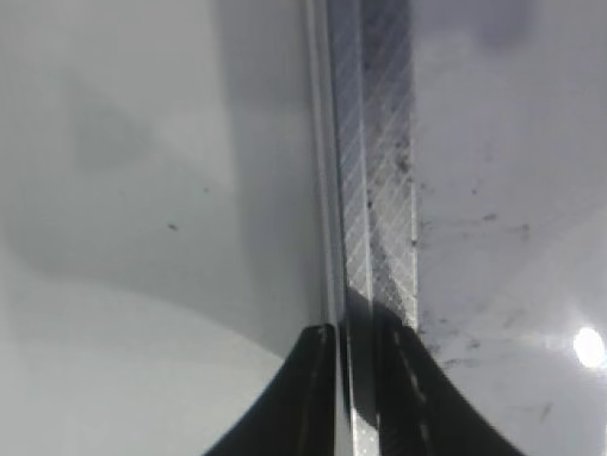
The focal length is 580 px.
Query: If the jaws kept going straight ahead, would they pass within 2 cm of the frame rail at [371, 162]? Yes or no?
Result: No
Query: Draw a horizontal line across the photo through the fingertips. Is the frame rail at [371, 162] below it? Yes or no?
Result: No
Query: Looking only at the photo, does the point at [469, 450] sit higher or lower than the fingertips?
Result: Lower
